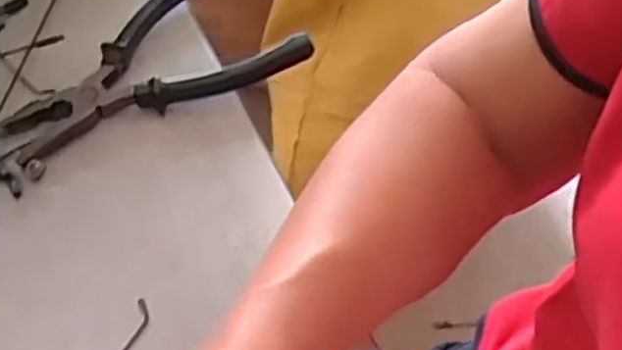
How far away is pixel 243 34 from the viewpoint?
1.458 meters

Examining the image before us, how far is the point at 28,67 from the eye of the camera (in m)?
0.443

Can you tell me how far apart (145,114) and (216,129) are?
0.133ft

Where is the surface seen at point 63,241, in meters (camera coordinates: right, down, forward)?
(-0.122, 0.033, 0.369)

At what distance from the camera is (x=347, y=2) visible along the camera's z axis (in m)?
1.106

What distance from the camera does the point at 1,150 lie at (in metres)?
0.398

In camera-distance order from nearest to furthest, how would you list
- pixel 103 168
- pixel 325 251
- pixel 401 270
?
pixel 325 251
pixel 401 270
pixel 103 168

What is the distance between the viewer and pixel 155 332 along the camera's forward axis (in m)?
0.342

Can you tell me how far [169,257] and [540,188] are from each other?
17.2cm

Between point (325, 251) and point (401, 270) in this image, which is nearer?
point (325, 251)

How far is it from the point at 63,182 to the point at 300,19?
2.521 ft

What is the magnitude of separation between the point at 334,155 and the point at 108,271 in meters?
0.123

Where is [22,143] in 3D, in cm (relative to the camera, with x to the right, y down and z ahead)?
(-15.7, -1.7, 40.1)

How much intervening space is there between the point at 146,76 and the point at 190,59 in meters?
0.031

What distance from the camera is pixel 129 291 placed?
35.5 centimetres

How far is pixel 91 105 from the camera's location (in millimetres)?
415

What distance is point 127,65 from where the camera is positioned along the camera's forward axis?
17.26 inches

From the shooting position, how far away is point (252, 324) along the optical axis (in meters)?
0.253

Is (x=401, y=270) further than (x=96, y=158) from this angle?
No

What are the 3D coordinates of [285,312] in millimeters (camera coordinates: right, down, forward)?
(-9, 44, 254)

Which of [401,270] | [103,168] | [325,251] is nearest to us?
[325,251]

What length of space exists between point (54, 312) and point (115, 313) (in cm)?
2.9
